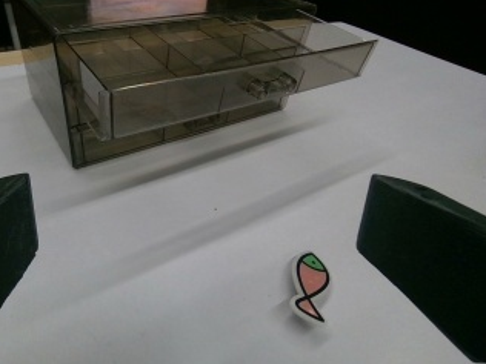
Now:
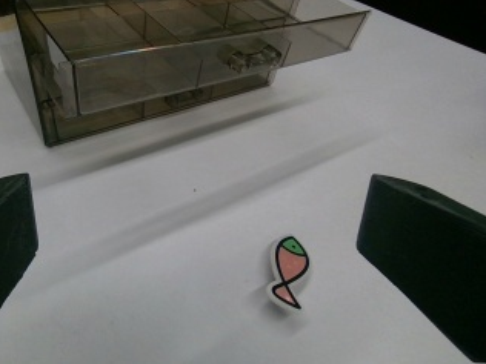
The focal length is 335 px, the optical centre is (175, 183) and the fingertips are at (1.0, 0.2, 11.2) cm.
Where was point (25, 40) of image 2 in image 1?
[60, 70]
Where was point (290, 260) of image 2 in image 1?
[311, 275]
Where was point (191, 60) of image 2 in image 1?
[212, 88]
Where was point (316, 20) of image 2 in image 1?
[328, 50]
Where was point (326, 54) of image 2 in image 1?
[337, 80]
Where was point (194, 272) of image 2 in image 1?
[218, 287]
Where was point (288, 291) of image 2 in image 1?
[311, 304]
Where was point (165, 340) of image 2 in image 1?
[193, 351]
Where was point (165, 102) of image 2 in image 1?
[184, 126]
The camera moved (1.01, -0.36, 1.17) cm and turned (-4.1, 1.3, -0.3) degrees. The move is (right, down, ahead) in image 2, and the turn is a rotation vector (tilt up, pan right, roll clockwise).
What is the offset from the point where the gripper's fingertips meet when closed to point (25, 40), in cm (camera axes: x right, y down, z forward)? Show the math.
In image 1: (60, 70)
Lens distortion: small
Corrected for the turn = (60, 70) rotated by (4.1, -1.3, 0.3) degrees = (49, 41)
Disparity in x = 49 - 25 = 24 px
Pixels from centre = 49 - 175 = -126 px
Depth = (focal length * move right - pixels from centre * move ahead) / disparity = (335 * 1.01 - (-126) * 1.17) / 24 = (338.35 - (-147.42)) / 24 = 485.77 / 24 = 20.2 cm
Right of the camera = (x - centre x) * depth / focal length = (25 - 175) * 20.2 / 335 = -9.0 cm
Down from the camera = (y - centre y) * depth / focal length = (40 - 183) * 20.2 / 335 = -8.6 cm
From the fingertips = (right, down, depth) - fingertips = (-9.0, -8.6, 20.2) - (1.0, 0.2, 11.2) = (-10.0, -8.8, 9.0) cm
Between the fingers? no
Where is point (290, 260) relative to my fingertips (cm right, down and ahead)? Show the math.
In image 1: (311, 275)
Lens distortion: small
Corrected for the turn = (311, 275) rotated by (4.1, -1.3, 0.3) degrees = (300, 250)
Disparity in x = 300 - 290 = 10 px
Pixels from centre = 300 - 175 = 125 px
Depth = (focal length * move right - pixels from centre * move ahead) / disparity = (335 * 1.01 - 125 * 1.17) / 10 = (338.35 - 146.25) / 10 = 192.1 / 10 = 19.2 cm
Right of the camera = (x - centre x) * depth / focal length = (290 - 175) * 19.2 / 335 = 6.6 cm
Down from the camera = (y - centre y) * depth / focal length = (260 - 183) * 19.2 / 335 = 4.4 cm
From the fingertips = (right, down, depth) - fingertips = (6.6, 4.4, 19.2) - (1.0, 0.2, 11.2) = (5.6, 4.2, 8.0) cm
Between the fingers? no
